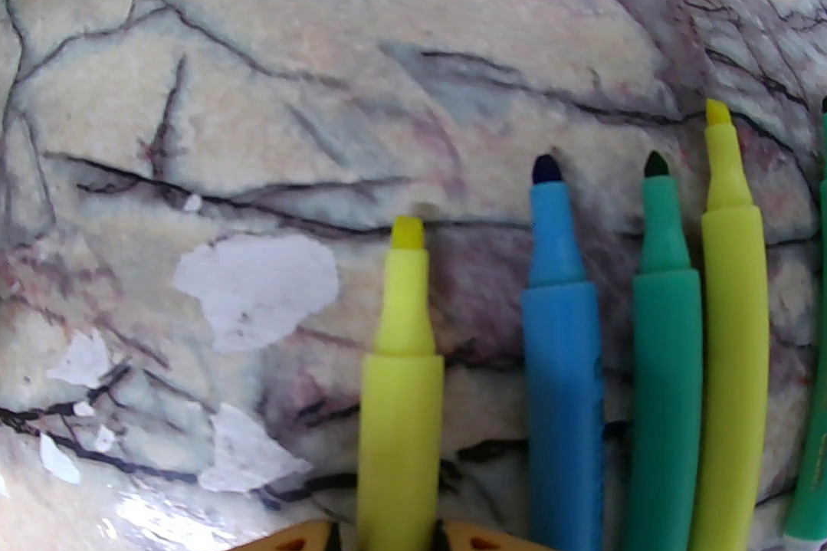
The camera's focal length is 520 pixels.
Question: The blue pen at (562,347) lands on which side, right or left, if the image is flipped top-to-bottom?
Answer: Right.

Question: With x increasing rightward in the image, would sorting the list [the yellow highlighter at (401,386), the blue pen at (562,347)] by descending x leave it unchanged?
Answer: No.

